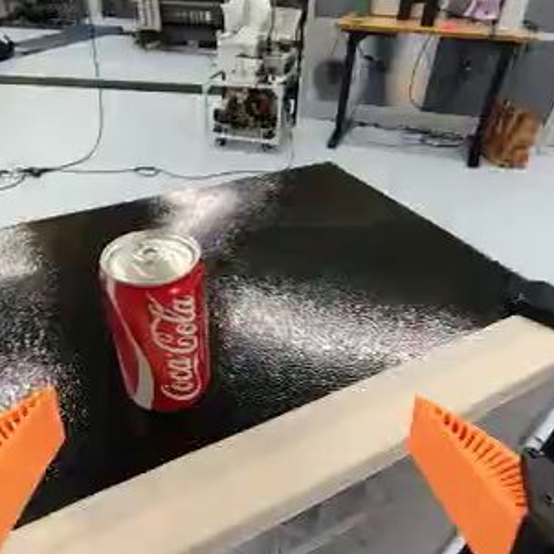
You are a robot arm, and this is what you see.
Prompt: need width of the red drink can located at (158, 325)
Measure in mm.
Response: Approximately 55 mm.

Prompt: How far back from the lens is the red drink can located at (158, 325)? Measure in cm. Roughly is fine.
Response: Looks like 23 cm.

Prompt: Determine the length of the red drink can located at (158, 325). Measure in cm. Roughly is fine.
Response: 11 cm.

